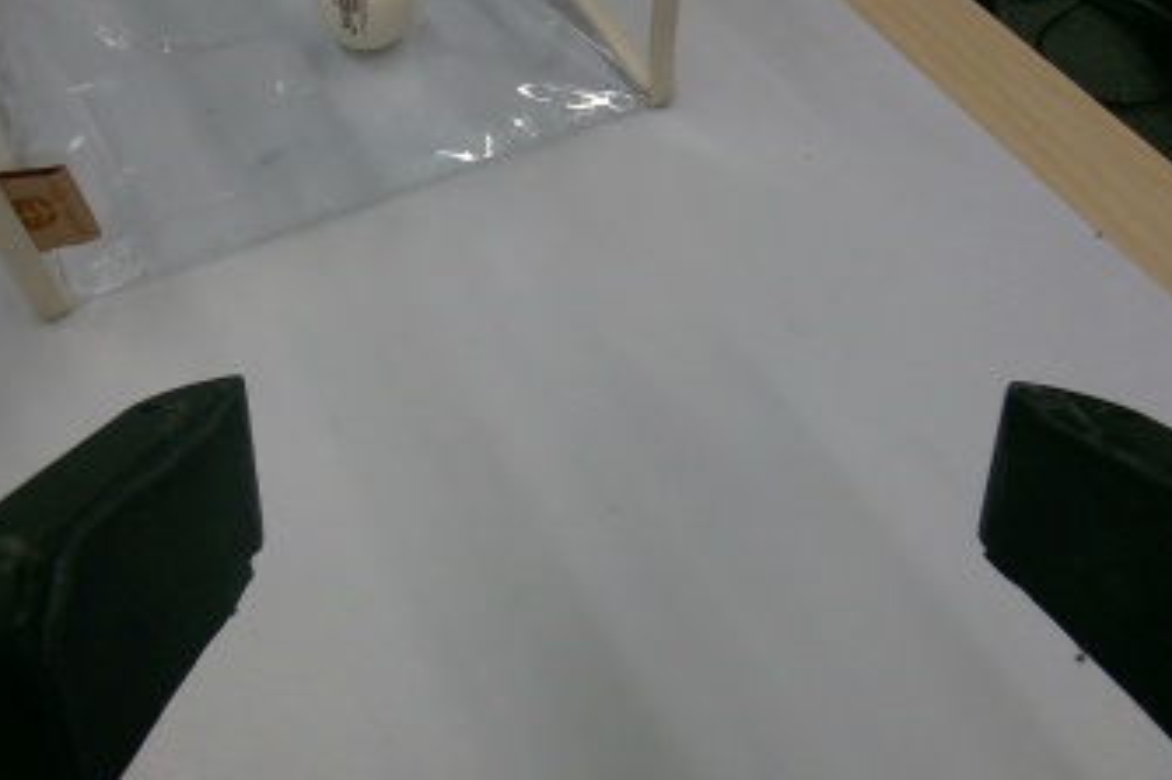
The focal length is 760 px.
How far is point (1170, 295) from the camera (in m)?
0.298
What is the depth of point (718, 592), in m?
0.220
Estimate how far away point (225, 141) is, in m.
0.291
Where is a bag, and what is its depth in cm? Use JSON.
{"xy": [218, 99], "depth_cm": 30.2}
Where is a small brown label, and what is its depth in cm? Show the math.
Pixel: (40, 208)
Endpoints: (22, 220), (77, 188)
Span in pixels = sqrt((77 - 22)^2 + (220 - 188)^2) = 64 px
Physical span: about 1.8 cm
Depth = focal length * physical span / span in pixels = 760 * 1.8 / 64 = 21.4 cm
